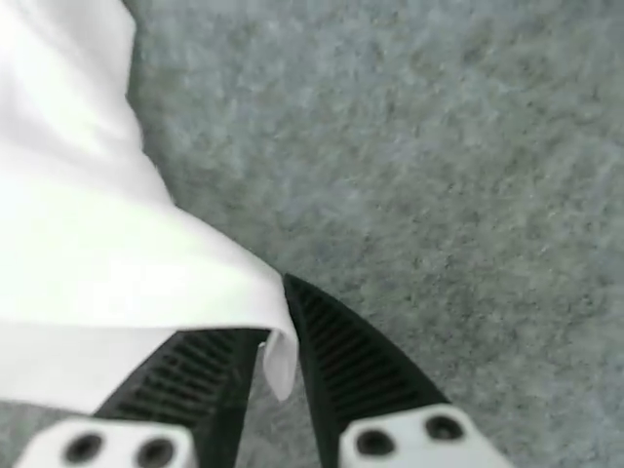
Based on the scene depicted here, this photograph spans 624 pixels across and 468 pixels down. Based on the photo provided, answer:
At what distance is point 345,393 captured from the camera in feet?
0.287

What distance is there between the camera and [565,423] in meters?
0.152

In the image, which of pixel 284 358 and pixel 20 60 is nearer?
pixel 20 60

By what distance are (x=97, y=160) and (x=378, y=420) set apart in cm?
8.2

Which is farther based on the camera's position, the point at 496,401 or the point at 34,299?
the point at 496,401

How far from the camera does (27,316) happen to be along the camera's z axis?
0.362ft

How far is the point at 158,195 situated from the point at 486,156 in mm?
86

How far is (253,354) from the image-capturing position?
107 mm

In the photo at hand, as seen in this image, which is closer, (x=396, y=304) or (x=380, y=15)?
(x=380, y=15)

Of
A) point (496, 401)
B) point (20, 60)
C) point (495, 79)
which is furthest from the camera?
point (496, 401)

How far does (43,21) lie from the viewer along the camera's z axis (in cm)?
9.2

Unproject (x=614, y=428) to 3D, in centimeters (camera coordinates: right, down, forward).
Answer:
(11.1, 7.2, 15.8)

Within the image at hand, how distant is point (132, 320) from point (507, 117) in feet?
0.362

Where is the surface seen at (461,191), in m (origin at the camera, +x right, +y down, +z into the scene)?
(0.042, -0.010, 0.121)

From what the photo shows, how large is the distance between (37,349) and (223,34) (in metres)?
0.091

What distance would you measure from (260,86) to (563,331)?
0.391 ft

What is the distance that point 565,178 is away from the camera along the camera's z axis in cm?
12.5

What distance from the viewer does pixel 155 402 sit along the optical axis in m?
0.083

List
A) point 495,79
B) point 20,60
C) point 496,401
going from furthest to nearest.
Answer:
point 496,401 → point 495,79 → point 20,60

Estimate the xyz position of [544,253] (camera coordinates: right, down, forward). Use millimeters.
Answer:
(70, 7, 131)

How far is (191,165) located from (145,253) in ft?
0.081

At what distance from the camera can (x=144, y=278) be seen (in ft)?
0.364

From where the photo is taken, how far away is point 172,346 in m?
0.098
